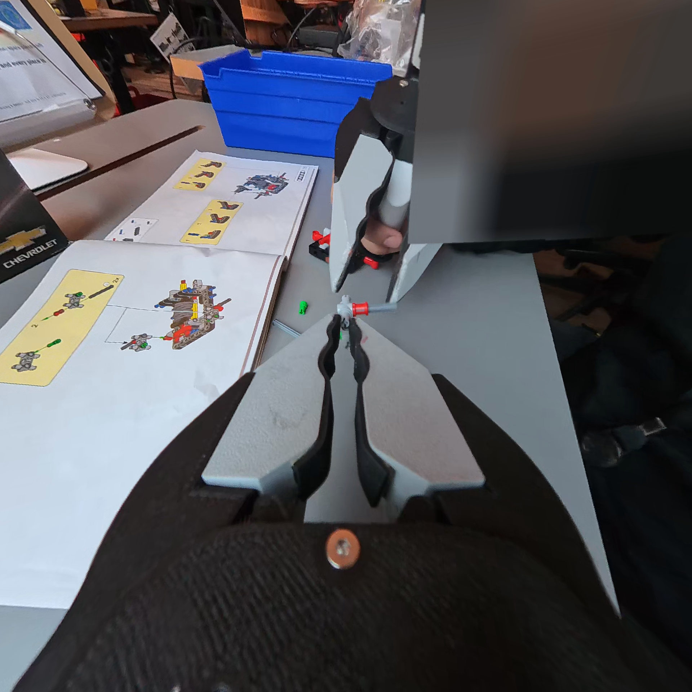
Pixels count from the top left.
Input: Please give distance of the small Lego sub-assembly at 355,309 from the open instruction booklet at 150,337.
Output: ~6.7 inches
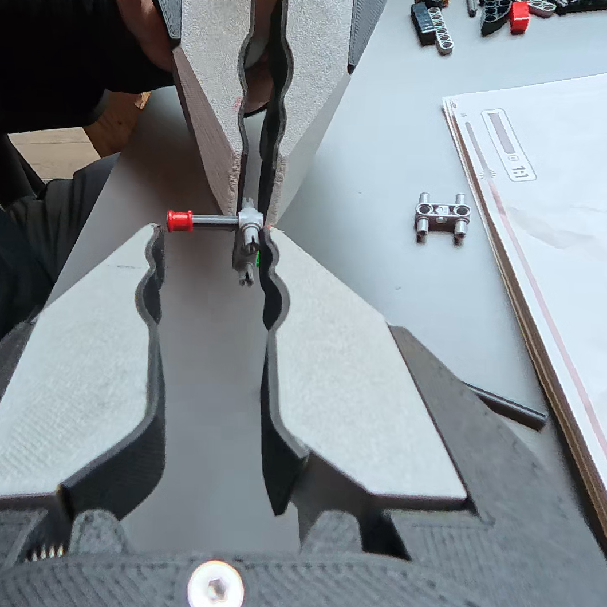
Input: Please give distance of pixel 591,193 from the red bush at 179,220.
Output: ~7.5 inches
